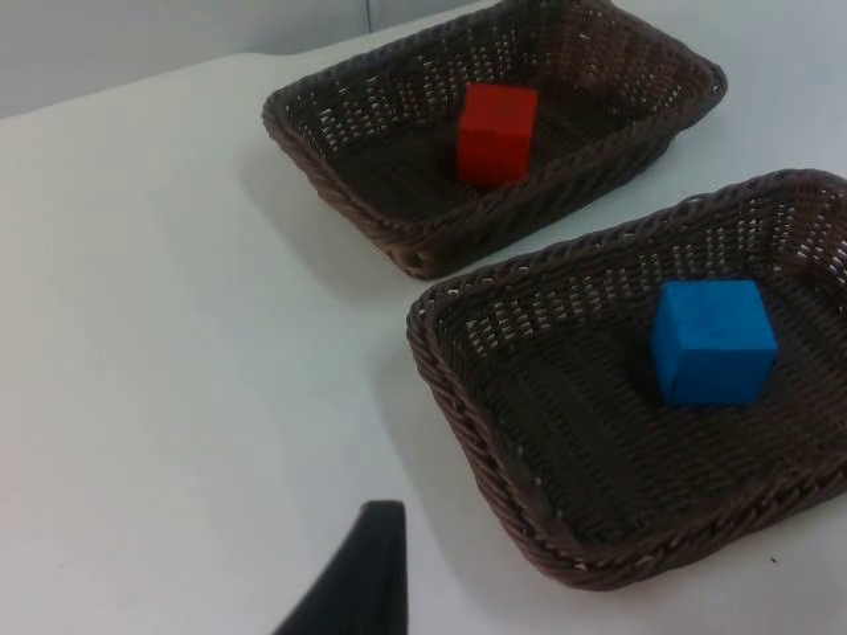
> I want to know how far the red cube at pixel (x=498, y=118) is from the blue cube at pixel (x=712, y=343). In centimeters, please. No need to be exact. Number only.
22
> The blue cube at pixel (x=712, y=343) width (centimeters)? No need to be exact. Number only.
7
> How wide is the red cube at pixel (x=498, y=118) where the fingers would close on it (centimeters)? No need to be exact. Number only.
5
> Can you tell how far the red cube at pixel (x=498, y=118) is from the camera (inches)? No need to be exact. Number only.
22
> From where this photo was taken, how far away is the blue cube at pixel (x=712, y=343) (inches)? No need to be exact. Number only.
17
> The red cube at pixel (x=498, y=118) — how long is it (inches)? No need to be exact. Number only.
3
